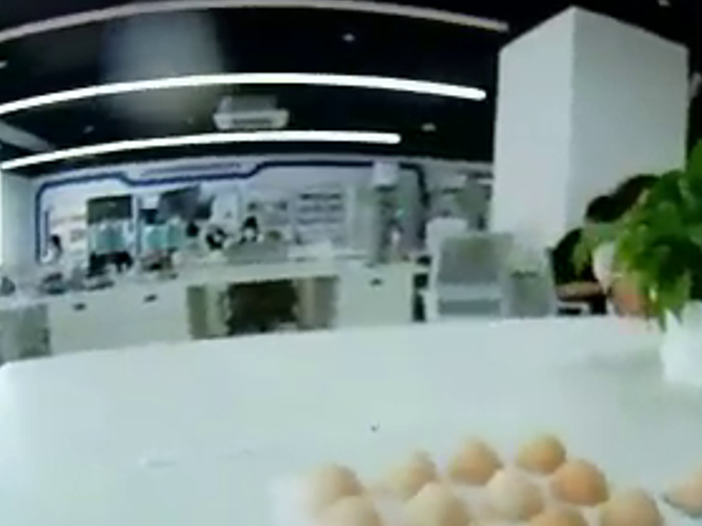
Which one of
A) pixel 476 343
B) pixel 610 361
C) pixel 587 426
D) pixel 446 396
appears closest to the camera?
pixel 587 426

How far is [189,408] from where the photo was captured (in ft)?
2.068

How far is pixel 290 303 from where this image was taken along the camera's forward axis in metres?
3.637

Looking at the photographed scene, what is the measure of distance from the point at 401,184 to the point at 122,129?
3408 mm

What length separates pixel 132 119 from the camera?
18.708 feet

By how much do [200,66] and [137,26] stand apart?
1.002m

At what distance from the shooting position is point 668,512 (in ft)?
0.834

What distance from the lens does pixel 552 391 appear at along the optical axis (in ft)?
2.079

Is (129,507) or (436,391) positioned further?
(436,391)

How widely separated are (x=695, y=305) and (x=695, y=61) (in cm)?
396.2

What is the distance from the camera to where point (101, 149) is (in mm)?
5739

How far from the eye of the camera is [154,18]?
3.640 meters

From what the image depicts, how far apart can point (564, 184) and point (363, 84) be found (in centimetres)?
255.6

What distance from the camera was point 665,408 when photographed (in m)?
0.538

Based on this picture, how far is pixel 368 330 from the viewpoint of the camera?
1093mm

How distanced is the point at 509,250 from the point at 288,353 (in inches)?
93.09

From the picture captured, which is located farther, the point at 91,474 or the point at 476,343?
the point at 476,343

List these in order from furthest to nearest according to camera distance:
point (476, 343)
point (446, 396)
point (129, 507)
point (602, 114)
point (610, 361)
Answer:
point (602, 114) → point (476, 343) → point (610, 361) → point (446, 396) → point (129, 507)

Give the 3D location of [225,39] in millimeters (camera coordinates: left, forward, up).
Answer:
(1154, 4152, 1881)

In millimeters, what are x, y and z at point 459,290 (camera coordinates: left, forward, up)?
(-602, 2941, -153)

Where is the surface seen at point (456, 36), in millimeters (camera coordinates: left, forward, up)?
(-737, 4148, 1915)

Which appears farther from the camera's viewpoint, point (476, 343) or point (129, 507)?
point (476, 343)

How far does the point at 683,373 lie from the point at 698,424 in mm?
178
